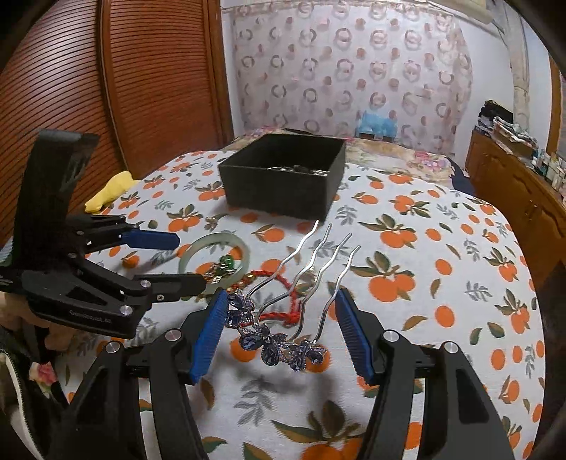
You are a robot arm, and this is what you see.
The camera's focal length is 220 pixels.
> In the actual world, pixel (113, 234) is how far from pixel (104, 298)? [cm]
Between pixel (113, 234) and pixel (104, 298), the distance is 9.4 cm.
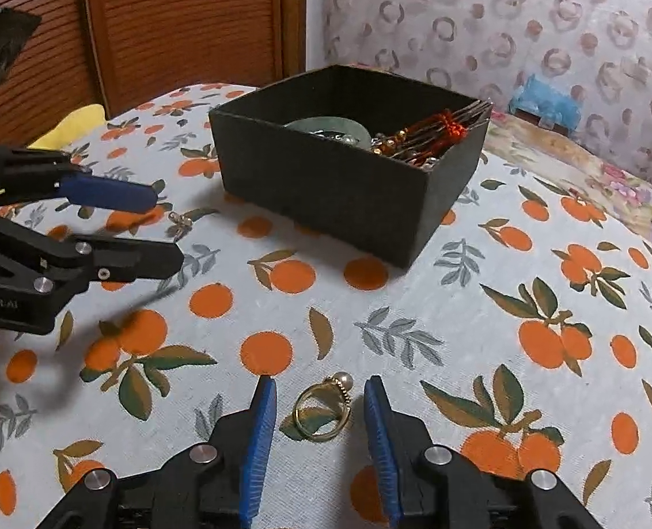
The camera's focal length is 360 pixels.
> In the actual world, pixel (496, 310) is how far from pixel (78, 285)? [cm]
Between pixel (496, 310) and pixel (78, 285), the distance is 18.0 cm.
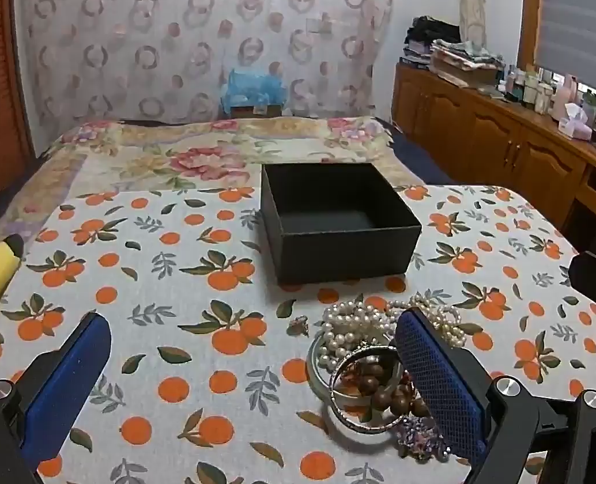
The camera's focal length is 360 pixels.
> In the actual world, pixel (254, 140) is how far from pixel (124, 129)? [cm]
Between pixel (254, 140) and pixel (124, 129), the distance is 54.9 cm.
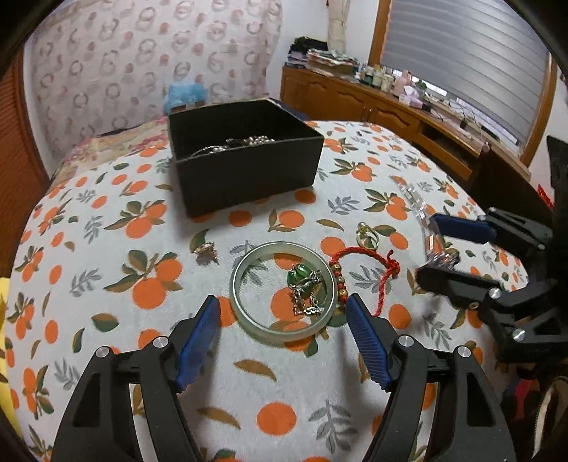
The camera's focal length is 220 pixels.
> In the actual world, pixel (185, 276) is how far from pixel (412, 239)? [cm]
Between pixel (185, 276) and pixel (412, 239), the distance is 20.6 cm.
